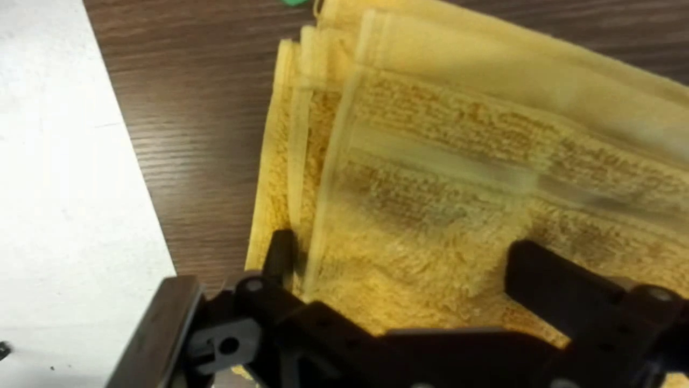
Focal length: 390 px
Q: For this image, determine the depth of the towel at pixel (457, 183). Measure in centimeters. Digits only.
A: 13.5
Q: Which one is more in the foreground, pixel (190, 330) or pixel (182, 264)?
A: pixel (190, 330)
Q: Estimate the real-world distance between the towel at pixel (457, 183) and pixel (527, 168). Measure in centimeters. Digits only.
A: 2.3
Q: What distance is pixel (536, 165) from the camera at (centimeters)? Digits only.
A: 13.1
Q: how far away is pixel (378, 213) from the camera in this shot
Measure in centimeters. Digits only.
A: 14.2
